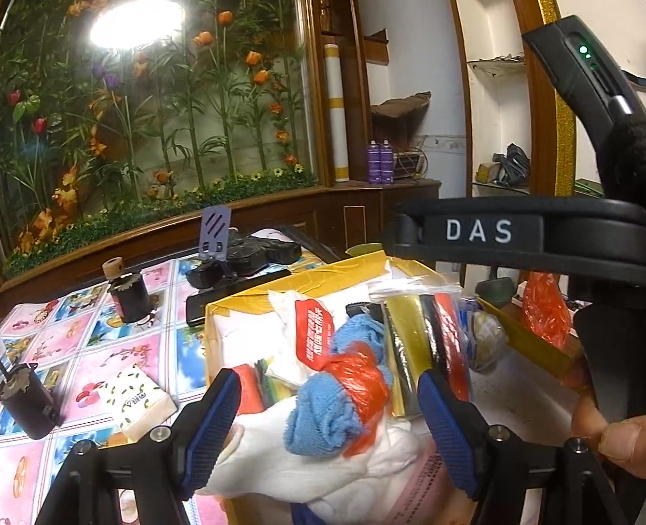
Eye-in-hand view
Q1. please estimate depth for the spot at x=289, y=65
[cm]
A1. 125.9 cm

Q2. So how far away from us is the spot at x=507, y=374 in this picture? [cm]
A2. 19.9 cm

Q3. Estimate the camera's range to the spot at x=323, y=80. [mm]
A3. 1292 mm

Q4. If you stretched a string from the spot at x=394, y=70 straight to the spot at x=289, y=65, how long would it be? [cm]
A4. 72.0 cm

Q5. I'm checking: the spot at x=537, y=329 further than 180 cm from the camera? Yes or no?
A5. No

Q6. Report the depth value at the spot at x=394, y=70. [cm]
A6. 156.3 cm

